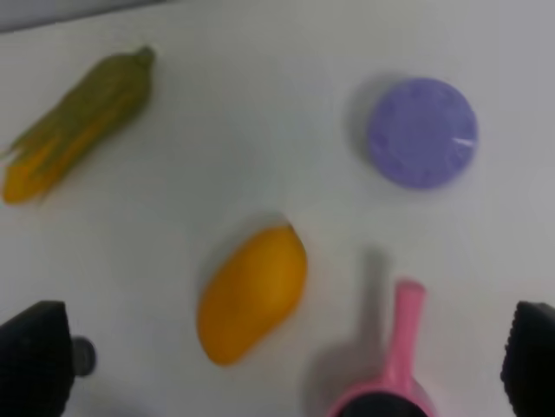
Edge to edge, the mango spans 66 mm.
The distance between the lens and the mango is 395 mm.
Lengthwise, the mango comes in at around 115 mm.
